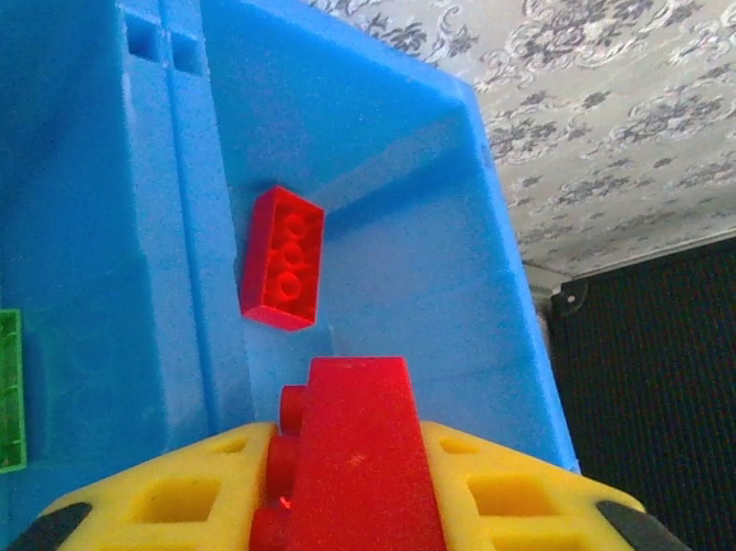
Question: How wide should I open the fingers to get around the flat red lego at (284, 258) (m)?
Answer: Around 0.04 meters, I'd say.

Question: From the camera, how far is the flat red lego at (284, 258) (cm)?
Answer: Maybe 24 centimeters.

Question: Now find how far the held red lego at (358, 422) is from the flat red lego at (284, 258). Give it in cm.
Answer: It's about 16 centimeters.

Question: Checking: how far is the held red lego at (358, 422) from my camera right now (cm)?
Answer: That's 8 centimeters.

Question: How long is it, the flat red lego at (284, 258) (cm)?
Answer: My estimate is 7 centimeters.

